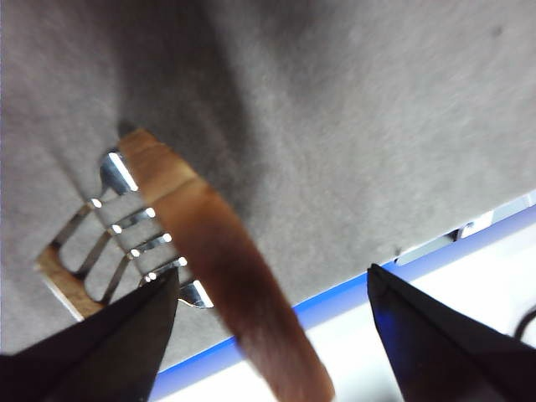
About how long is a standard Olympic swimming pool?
About 50 metres
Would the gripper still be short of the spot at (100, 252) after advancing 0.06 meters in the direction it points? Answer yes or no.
yes
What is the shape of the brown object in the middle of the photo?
It is a long, narrow strip with roughly straight sides.
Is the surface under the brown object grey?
Yes, the surface under it is grey.
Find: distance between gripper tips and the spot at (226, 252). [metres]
0.034 meters
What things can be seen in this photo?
There is a long brown object, a brown frame with shiny metal parts, a grey surface, a white object with a blue edge, and two dark gripper fingers.
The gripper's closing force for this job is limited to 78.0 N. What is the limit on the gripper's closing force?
78.0 N
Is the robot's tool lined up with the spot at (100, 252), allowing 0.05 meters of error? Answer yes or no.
no
